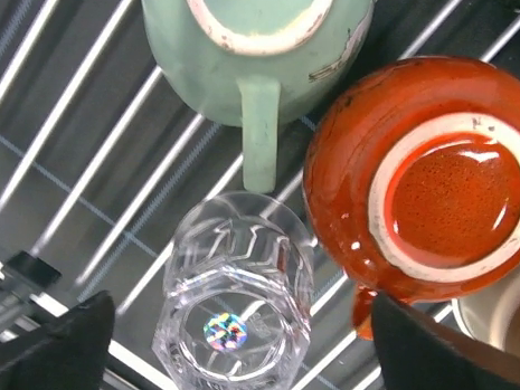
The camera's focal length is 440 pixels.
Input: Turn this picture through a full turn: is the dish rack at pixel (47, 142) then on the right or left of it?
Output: left
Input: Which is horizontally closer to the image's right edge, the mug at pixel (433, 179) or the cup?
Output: the mug
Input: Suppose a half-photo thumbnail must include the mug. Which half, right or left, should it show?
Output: right
